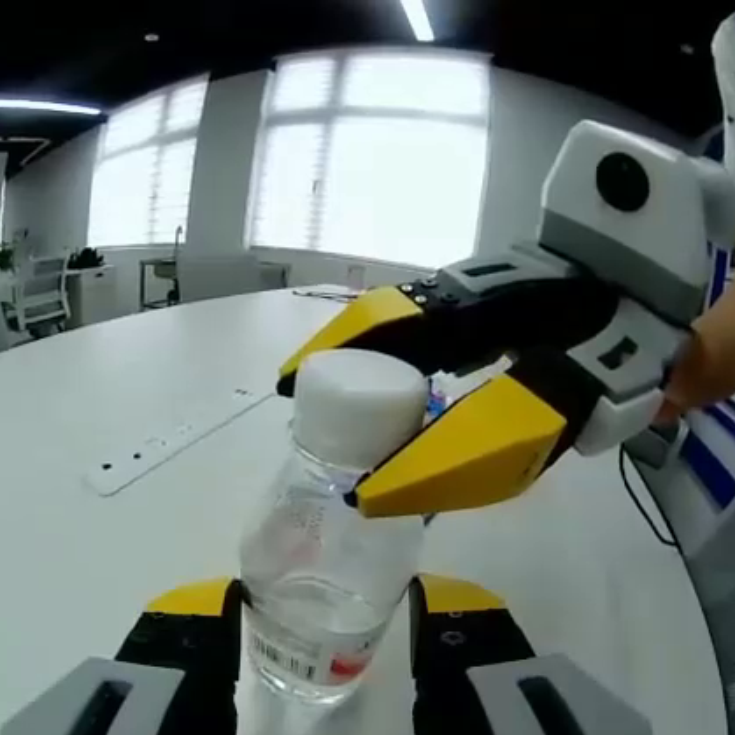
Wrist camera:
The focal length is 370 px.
Question: Tell me the distance from the viewpoint to the white cap at pixel [360, 399]. Use metres. Round it. Number only.
Answer: 0.08

Question: For a two-finger grasp, how wide is the white cap at pixel [360, 399]? Use metres. Round it. Number only.
Answer: 0.03

